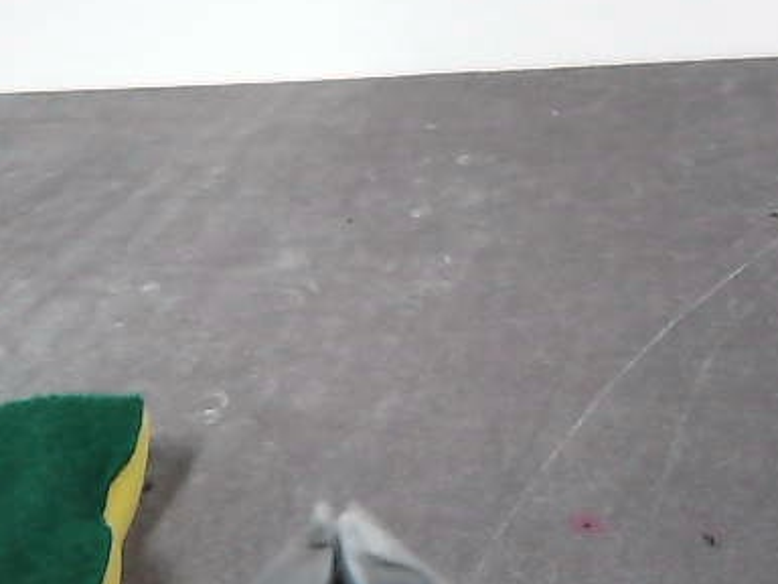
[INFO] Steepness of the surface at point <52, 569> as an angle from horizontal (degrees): 8 deg
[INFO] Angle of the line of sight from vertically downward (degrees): 61 deg
